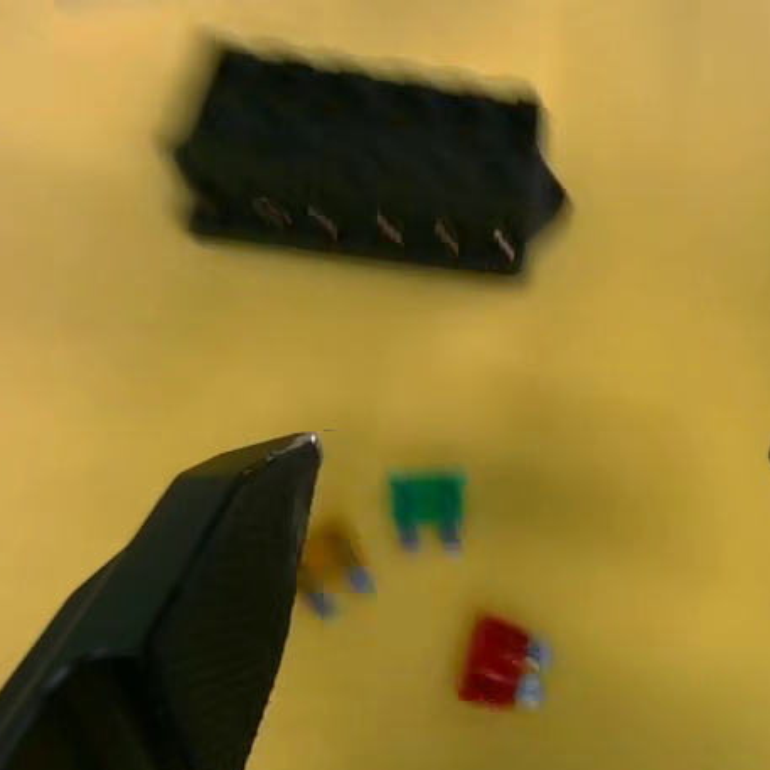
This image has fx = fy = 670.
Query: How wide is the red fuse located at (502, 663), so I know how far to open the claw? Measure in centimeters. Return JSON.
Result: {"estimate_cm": 1.8}
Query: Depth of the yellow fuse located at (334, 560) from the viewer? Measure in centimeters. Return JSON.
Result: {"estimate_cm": 15.3}
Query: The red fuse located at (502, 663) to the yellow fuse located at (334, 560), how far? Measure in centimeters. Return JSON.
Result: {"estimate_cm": 4.4}
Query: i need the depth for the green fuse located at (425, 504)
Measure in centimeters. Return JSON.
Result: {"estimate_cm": 16.2}
